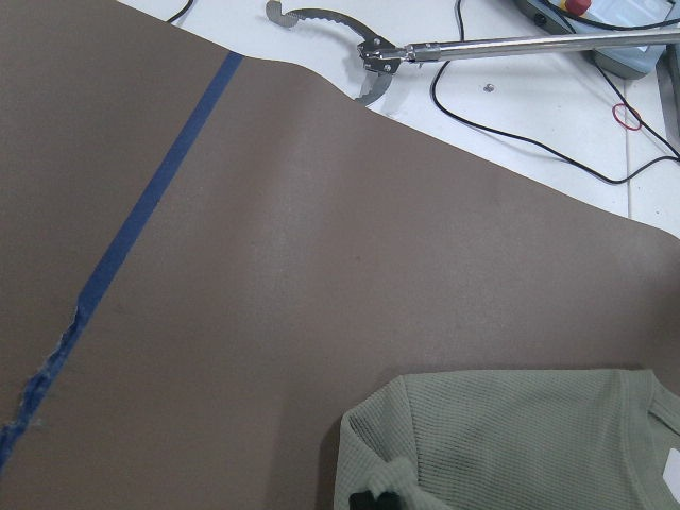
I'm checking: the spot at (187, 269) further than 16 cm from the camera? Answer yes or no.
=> yes
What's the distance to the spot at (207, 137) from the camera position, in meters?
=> about 0.296 m
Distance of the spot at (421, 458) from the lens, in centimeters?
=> about 24.5 cm
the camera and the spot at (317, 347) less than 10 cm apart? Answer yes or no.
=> no
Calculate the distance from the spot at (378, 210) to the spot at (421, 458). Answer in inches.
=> about 5.7 in
